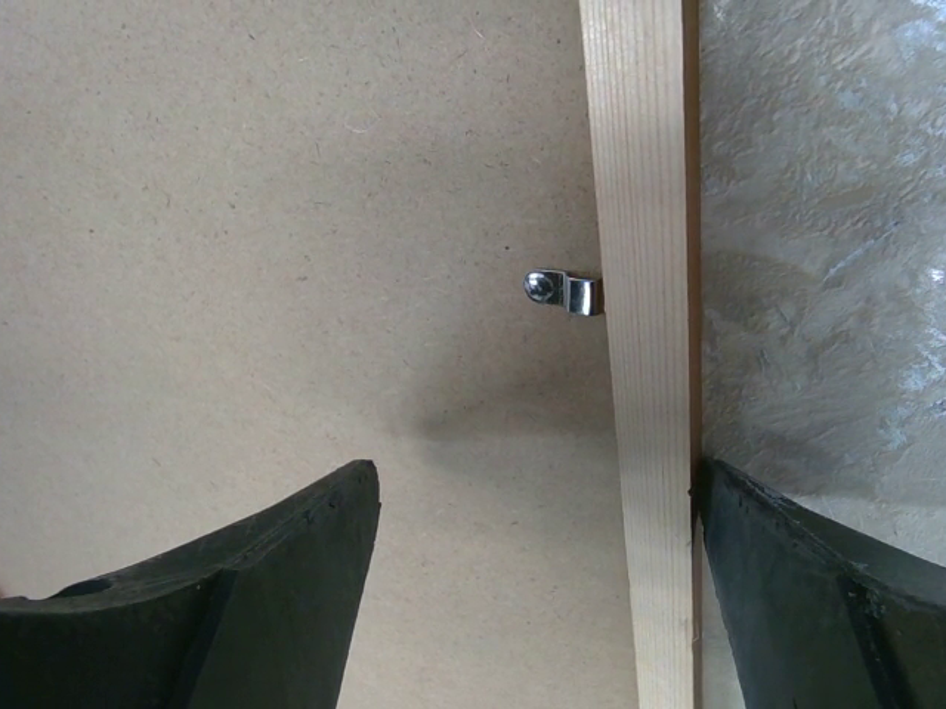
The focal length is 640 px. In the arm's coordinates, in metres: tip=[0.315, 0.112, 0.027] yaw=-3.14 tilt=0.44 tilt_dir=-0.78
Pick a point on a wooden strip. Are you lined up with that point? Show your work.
Wooden strip: pixel (640, 33)
Going straight down, the gripper lands at: (551, 450)
Offset right in the image ≈ 0.016 m
Offset up in the image ≈ 0.092 m
Image right, in the arm's axes = (cos(yaw), sin(yaw)) = (cos(-3.14), sin(-3.14)) = (-1.000, -0.002)
Image up, in the arm's axes = (-sin(yaw), cos(yaw)) = (0.002, -1.000)
Move = offset right × image right + offset up × image up = 0.016 × (-1.000, -0.002) + 0.092 × (0.002, -1.000) = (-0.016, -0.092) m
Goal = tip + move = (0.315, 0.112) + (-0.016, -0.092) = (0.299, 0.020) m
Length of the move = √((-0.016)² + (-0.092)²) = 0.093 m
Lined up (within 0.02 m)? 0.093 ≥ 0.02, so no
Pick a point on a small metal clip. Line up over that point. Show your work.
Small metal clip: pixel (553, 287)
Going straight down, the gripper lands at: (551, 450)
Offset right in the image ≈ 0.000 m
Offset up in the image ≈ 0.044 m
Image right, in the arm's axes = (cos(yaw), sin(yaw)) = (cos(-3.14), sin(-3.14)) = (-1.000, -0.002)
Image up, in the arm's axes = (-sin(yaw), cos(yaw)) = (0.002, -1.000)
Move = offset right × image right + offset up × image up = 0.000 × (-1.000, -0.002) + 0.044 × (0.002, -1.000) = (0.000, -0.044) m
Goal = tip + move = (0.315, 0.112) + (0.000, -0.044) = (0.315, 0.068) m
Length of the move = √(0.000² + (-0.044)²) = 0.044 m
Already lined up (within 0.02 m)? 0.044 ≥ 0.02, so no
